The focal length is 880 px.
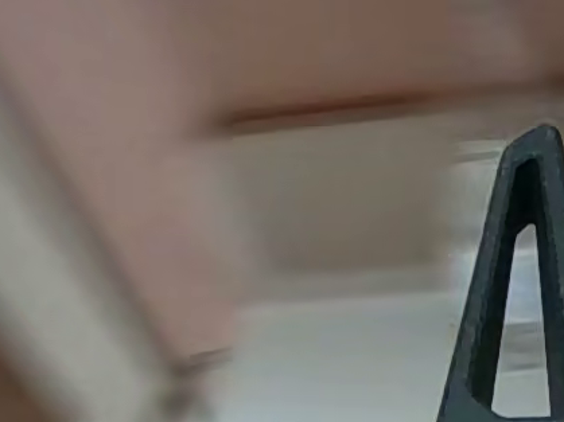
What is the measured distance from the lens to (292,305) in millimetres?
580

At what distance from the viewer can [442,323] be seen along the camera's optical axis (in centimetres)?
52.9

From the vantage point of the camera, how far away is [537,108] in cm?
41.2

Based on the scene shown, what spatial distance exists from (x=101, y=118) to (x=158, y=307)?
15.4 cm

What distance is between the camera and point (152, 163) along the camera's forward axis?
1.793ft

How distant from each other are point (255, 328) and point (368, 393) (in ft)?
0.33

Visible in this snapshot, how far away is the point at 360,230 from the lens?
532 mm

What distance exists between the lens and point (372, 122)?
479 mm

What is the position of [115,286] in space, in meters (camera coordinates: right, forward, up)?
(-0.104, 0.612, -0.049)

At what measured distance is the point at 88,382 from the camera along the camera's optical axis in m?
0.68

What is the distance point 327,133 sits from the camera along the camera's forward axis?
0.49m

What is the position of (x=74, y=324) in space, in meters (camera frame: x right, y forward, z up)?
(-0.134, 0.640, -0.077)

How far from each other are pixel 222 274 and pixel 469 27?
0.849 feet

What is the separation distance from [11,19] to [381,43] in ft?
0.64

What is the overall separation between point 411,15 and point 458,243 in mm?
144

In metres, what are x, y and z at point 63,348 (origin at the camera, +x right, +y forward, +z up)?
(-0.145, 0.660, -0.096)

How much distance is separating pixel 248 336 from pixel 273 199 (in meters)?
0.10

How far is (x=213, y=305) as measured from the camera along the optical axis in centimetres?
60.4
